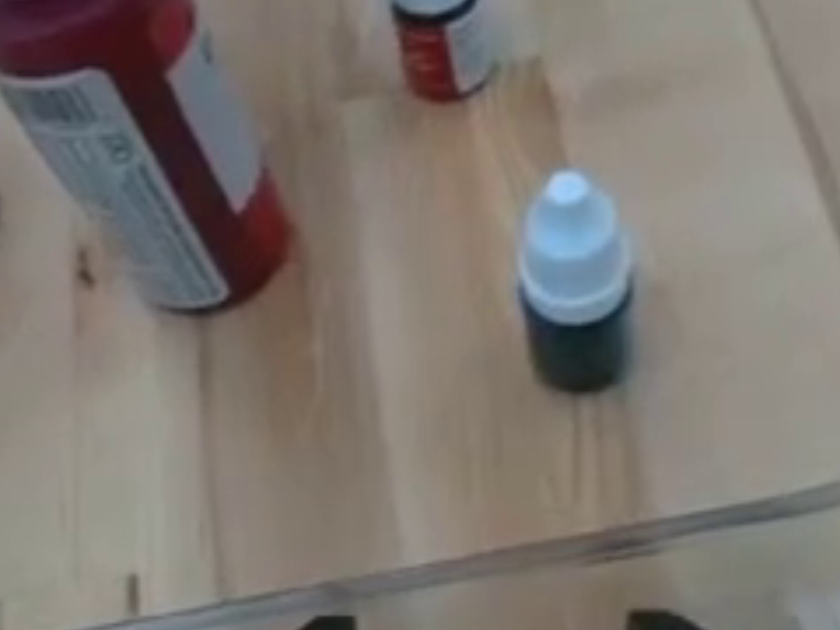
Operator: When adding a border on one side to centre the small dark bottle near (579, 274), which side gets the border, left or right?
Robot: right
Operator: If the photo is rotated 90 degrees clockwise, which ends up farther left: the small white-capped bottle near (446, 40) or the small dark bottle near (579, 274)?
Robot: the small dark bottle
Operator: If this photo were rotated 180 degrees, which would then sit nearer the top edge, the small dark bottle near (579, 274) or the small white-capped bottle near (446, 40)?
Robot: the small dark bottle
Operator: If a pan meant to centre the small dark bottle near (579, 274) went the right way but far too far, which edge of the view would the small dark bottle near (579, 274) drift toward, left or right?
Robot: left
